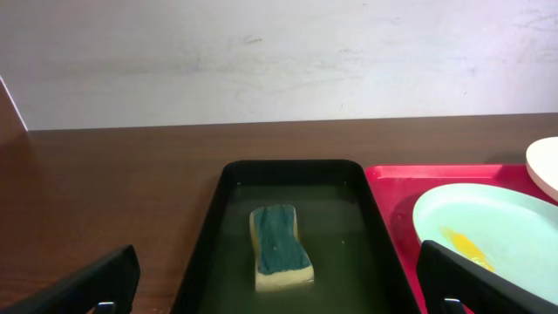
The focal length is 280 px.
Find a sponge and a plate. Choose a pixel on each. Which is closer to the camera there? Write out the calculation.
Sponge: at (283, 265), depth ≈ 25.8 cm
Plate: at (491, 222), depth ≈ 33.2 cm
Depths: 25.8 < 33.2
Closer to the camera: sponge
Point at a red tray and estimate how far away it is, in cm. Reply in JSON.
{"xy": [399, 182], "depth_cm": 41.2}
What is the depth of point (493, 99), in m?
0.613
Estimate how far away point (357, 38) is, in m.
0.546
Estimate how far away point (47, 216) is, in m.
0.372
